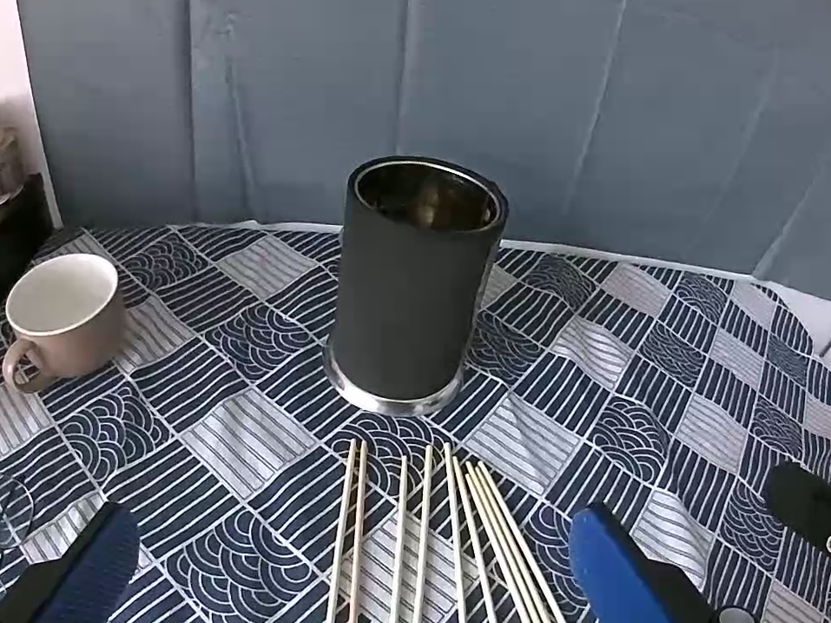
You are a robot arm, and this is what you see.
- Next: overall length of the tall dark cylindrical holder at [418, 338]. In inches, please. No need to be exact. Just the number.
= 8
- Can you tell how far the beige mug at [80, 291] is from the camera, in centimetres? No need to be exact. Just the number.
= 41
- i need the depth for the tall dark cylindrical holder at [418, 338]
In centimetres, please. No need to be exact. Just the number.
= 37
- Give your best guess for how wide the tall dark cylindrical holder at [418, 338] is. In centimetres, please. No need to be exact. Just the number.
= 10
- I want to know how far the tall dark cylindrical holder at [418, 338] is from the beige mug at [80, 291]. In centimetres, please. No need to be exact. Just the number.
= 28
